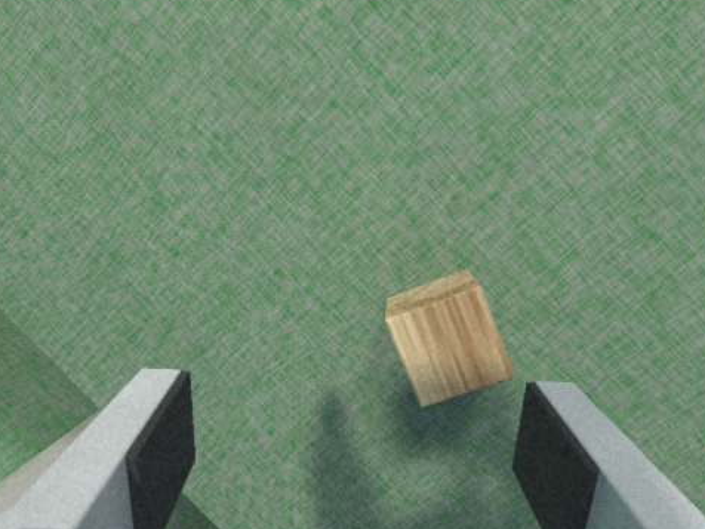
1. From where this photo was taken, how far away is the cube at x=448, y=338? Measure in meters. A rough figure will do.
Approximately 0.21 m.
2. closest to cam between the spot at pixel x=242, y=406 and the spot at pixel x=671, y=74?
It looks like the spot at pixel x=671, y=74 is nearer.
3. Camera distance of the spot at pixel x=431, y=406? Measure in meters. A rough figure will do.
I'd say 0.26 m.
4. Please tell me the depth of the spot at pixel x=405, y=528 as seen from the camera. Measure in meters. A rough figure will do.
The spot at pixel x=405, y=528 sits about 0.27 m away.
